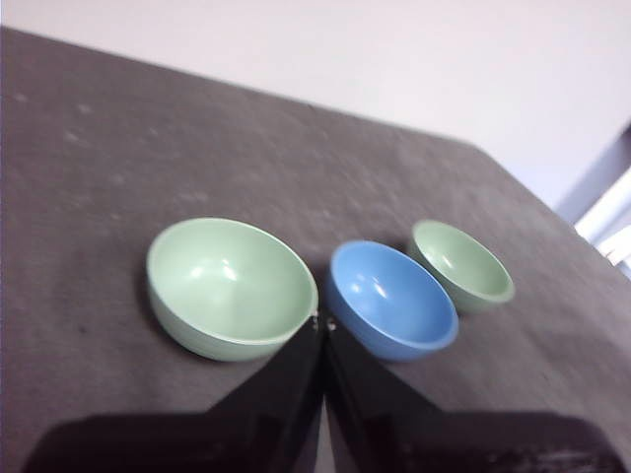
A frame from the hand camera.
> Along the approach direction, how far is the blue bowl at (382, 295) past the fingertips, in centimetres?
Approximately 32.3 centimetres.
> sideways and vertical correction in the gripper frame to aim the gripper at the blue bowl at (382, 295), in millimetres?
Go 65 millimetres to the right and 160 millimetres down.
